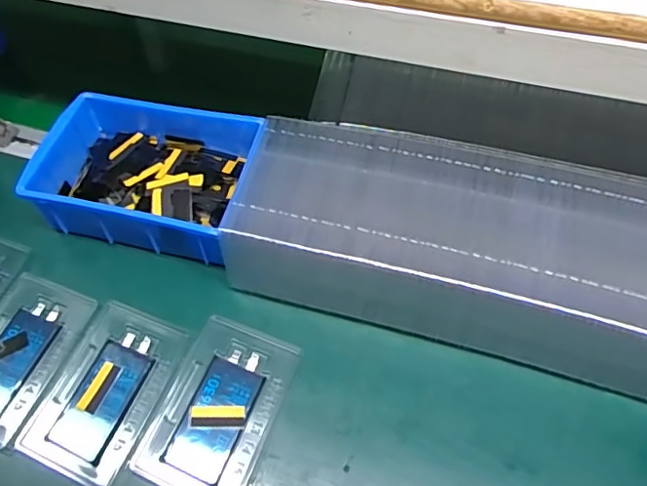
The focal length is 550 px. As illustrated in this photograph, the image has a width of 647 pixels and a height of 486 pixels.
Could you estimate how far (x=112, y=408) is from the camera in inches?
15.89

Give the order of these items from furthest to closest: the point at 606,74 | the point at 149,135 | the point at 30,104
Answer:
the point at 30,104 → the point at 149,135 → the point at 606,74

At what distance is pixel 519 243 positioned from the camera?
40.3cm

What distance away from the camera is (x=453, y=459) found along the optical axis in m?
0.406

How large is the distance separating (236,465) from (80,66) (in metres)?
0.591

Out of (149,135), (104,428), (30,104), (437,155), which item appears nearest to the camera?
(104,428)

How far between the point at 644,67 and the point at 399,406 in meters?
0.276

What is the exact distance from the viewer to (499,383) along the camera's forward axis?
43.8cm

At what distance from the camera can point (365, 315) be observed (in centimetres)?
43.2

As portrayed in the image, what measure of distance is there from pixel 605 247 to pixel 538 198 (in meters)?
0.056

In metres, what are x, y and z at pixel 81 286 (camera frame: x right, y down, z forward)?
(-0.212, 0.038, 0.461)

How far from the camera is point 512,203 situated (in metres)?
0.423

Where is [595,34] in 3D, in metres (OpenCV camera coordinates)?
(0.155, -0.120, 0.328)

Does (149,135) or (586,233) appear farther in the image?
(149,135)

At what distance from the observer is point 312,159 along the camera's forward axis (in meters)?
0.439

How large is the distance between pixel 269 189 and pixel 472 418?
22.7cm

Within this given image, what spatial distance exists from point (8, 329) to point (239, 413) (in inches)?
8.21

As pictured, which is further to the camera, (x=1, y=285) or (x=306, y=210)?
(x=1, y=285)

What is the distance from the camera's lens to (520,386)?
0.435 meters

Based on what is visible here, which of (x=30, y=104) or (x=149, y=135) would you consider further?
(x=30, y=104)

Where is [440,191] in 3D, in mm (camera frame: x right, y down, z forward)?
(88, -39, 425)

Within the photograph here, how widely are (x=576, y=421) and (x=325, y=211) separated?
0.778 feet

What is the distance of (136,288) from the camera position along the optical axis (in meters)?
0.460
